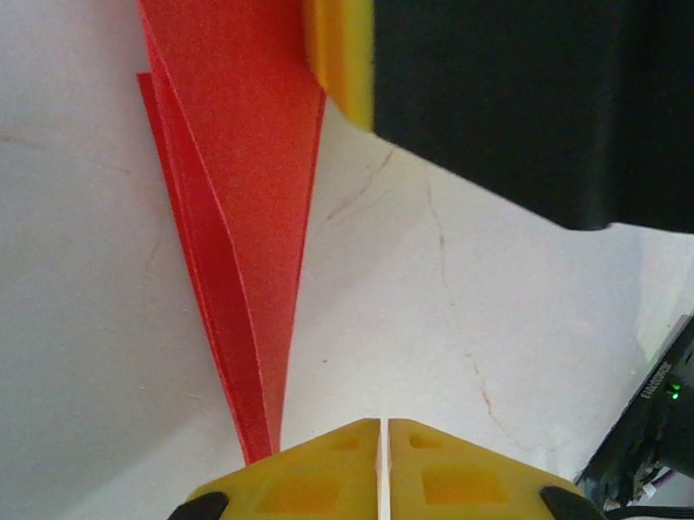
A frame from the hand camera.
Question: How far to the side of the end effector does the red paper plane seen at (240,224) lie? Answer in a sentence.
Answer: Centering the tool tip on the red paper plane seen at (240,224) calls for a sideways translation of 2.9 centimeters left.

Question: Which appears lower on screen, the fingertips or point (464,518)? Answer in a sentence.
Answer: In the frame, point (464,518) appears lower than the fingertips.

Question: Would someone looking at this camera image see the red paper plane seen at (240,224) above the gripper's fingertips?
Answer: Yes.

